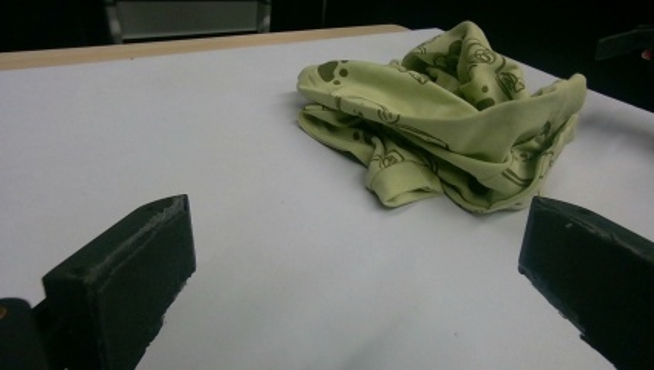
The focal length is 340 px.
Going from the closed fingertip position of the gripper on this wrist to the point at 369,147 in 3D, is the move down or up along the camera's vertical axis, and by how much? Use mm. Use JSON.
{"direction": "up", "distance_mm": 35}

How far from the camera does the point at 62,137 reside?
0.224 m

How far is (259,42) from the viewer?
0.499m

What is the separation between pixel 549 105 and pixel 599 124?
1.051 ft

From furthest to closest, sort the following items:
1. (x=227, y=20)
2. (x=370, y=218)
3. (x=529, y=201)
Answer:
(x=227, y=20)
(x=529, y=201)
(x=370, y=218)

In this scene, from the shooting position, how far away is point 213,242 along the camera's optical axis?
0.598 feet

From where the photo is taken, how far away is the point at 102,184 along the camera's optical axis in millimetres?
199

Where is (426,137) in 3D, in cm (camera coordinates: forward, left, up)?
(23.0, -7.0, 3.2)

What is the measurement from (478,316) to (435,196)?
0.314ft

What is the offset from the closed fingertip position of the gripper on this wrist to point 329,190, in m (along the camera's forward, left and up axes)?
(0.121, 0.008, 0.002)

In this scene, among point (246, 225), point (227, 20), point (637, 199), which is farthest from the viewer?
point (227, 20)

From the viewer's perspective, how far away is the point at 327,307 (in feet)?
0.543

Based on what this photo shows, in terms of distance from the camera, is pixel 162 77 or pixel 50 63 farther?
pixel 50 63

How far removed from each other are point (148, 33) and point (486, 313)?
1.764m

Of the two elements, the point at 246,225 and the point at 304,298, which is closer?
the point at 304,298

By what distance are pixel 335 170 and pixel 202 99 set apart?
0.142 meters

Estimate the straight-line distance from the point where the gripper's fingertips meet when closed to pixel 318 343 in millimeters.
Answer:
77

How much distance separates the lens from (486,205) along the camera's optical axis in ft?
0.775

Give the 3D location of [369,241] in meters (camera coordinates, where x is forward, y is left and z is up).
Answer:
(0.204, -0.027, -0.035)

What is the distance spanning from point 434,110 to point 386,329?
172mm

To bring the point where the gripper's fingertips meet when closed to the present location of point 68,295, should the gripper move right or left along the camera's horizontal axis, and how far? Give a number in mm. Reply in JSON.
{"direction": "left", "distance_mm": 49}

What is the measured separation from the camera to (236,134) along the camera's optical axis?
0.264m

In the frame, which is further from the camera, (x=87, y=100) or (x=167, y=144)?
(x=87, y=100)

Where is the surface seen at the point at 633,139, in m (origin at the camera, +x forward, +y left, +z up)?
(0.415, -0.385, 0.056)

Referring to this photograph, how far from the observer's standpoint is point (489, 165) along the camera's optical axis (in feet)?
0.717

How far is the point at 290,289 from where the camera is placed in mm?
169

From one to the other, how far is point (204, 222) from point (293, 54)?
11.93 inches
